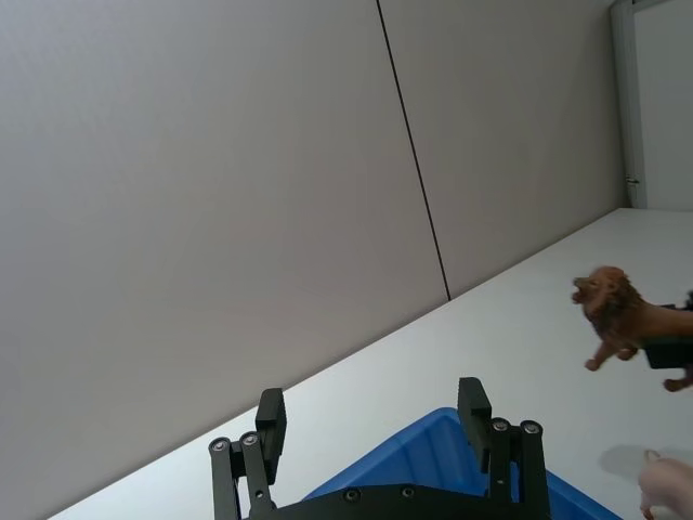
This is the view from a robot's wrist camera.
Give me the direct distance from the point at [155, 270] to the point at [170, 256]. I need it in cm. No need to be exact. 2
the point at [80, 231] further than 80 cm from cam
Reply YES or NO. NO.
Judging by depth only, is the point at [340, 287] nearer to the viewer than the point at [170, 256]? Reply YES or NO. NO.
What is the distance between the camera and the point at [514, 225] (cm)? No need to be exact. 68
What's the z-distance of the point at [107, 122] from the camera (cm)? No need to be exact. 42
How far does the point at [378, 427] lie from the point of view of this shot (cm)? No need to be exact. 44
